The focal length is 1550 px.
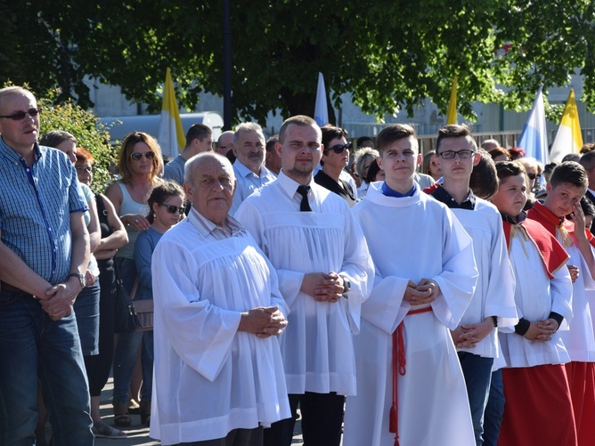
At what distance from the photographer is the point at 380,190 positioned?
892 centimetres

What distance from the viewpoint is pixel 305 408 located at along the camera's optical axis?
8.44m

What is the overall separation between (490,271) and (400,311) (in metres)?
0.89

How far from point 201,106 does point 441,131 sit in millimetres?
45738

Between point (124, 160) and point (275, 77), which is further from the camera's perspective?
point (275, 77)

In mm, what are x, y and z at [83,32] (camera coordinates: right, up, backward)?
(-4097, 3646, -29611)

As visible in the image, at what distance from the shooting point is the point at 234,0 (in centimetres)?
2863

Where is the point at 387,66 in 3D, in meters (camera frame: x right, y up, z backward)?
(1.83, 3.20, -31.59)

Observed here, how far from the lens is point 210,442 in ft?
23.4

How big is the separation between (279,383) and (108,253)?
3801mm

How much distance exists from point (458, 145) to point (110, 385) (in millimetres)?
6522

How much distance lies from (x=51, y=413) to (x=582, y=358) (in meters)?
3.88

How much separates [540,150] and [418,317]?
1316 cm

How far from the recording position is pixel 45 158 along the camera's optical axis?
8.38m

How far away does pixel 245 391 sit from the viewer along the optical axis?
724 cm

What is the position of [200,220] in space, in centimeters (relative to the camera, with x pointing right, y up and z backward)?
(-46, 1, -742)

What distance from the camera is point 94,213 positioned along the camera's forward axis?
31.5 feet

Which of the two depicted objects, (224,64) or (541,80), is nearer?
(224,64)

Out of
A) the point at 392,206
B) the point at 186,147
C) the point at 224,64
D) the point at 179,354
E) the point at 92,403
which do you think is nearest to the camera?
the point at 179,354

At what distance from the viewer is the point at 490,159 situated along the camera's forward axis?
958 centimetres

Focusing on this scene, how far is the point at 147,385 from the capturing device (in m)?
12.4

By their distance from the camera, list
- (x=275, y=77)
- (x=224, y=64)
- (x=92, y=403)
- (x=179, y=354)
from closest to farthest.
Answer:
(x=179, y=354) → (x=92, y=403) → (x=224, y=64) → (x=275, y=77)

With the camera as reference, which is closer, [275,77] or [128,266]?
[128,266]
